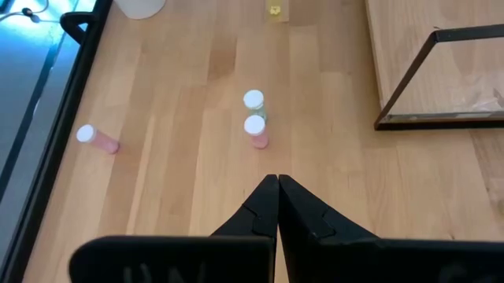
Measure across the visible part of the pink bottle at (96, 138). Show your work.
Real span ≈ 6.3 cm
Endpoints: (78, 129), (117, 149)
Span in the image = √((117 − 78)² + (149 − 129)²) = 44 px
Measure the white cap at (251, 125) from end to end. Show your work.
Real span ≈ 2.6 cm
Endpoints: (244, 125), (264, 125)
Span in the image = 264 − 244 = 20 px
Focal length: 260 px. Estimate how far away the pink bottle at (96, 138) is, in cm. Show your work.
Distance = focal length × real span ÷ span in the image = 260 × 6.3 ÷ 44 = 37.2 cm
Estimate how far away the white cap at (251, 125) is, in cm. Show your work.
Distance = focal length × real span ÷ span in the image = 260 × 2.6 ÷ 20 = 33.8 cm
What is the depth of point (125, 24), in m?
0.522
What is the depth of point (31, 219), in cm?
37.7
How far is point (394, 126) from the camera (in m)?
0.350
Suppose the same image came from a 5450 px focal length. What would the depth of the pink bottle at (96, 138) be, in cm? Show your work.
Distance = focal length × real span ÷ span in the image = 5450 × 6.3 ÷ 44 = 780.3 cm
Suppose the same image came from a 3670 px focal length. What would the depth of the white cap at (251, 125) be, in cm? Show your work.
Distance = focal length × real span ÷ span in the image = 3670 × 2.6 ÷ 20 = 477.1 cm
